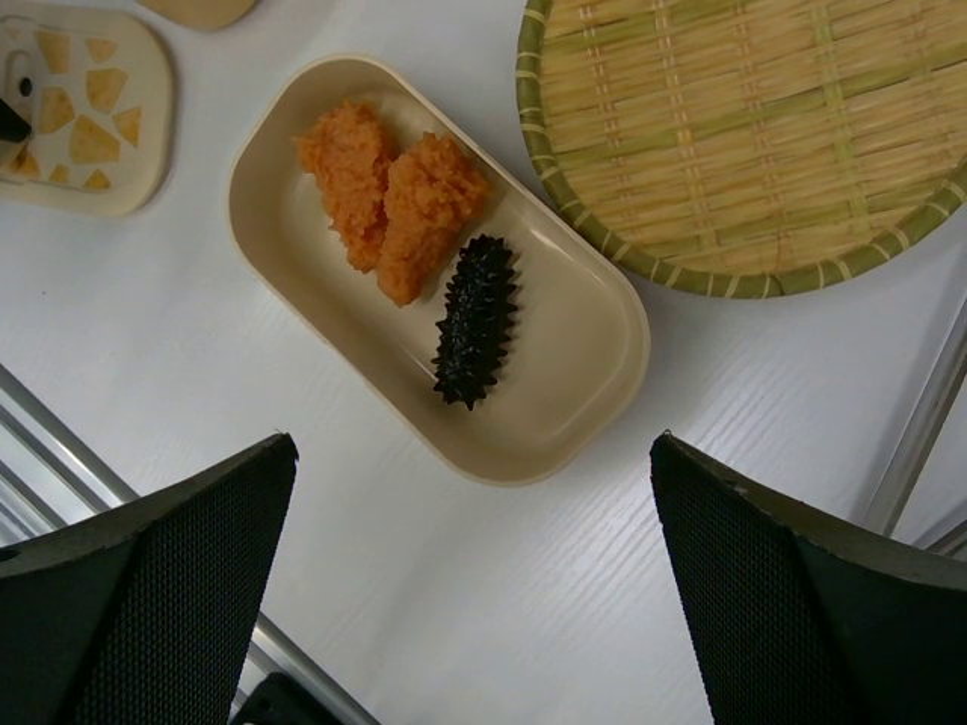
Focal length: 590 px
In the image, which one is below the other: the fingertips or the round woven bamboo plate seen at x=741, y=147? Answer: The fingertips.
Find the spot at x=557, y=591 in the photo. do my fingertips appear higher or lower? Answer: Higher.
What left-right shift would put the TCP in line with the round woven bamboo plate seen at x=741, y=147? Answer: 4.1 inches right.
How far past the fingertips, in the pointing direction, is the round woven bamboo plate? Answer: 5.2 inches.
